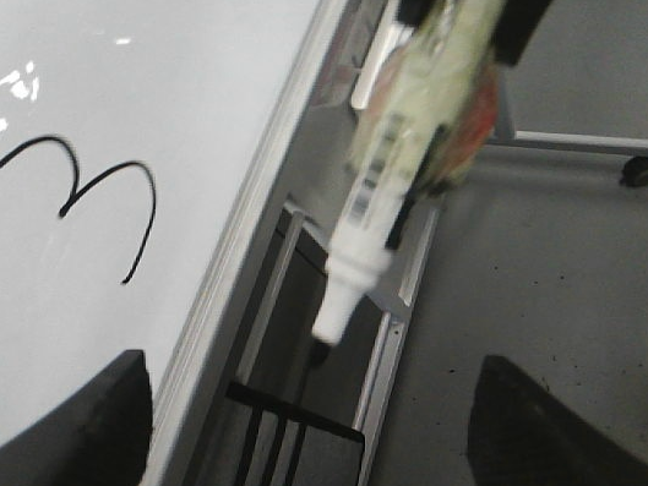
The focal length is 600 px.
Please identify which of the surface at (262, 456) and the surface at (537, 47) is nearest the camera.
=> the surface at (262, 456)
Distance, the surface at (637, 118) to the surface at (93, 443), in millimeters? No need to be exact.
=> roughly 1268 millimeters
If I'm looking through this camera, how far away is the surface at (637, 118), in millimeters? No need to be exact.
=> roughly 1157 millimeters
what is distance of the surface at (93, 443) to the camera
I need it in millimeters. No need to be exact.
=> roughly 87 millimeters
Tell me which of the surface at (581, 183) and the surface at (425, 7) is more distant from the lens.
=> the surface at (581, 183)
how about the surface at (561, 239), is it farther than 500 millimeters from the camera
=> yes
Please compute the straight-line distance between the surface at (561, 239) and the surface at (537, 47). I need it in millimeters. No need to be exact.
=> roughly 447 millimeters
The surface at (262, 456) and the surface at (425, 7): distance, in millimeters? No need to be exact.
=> roughly 399 millimeters
